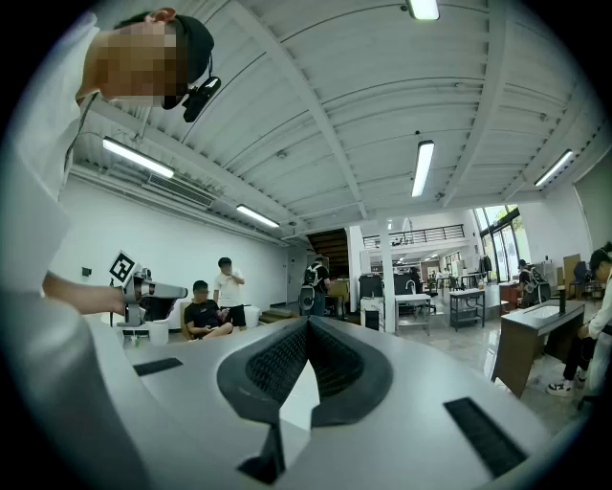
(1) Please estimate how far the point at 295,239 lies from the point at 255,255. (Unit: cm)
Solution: approximately 138.1 centimeters
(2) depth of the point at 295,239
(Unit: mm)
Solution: approximately 4749 millimeters
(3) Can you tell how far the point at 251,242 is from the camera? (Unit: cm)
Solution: approximately 392.6 centimeters
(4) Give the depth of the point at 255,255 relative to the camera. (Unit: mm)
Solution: approximately 4047 millimeters
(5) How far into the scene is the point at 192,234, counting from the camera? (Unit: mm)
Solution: approximately 2543 millimeters
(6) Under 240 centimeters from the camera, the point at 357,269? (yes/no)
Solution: no
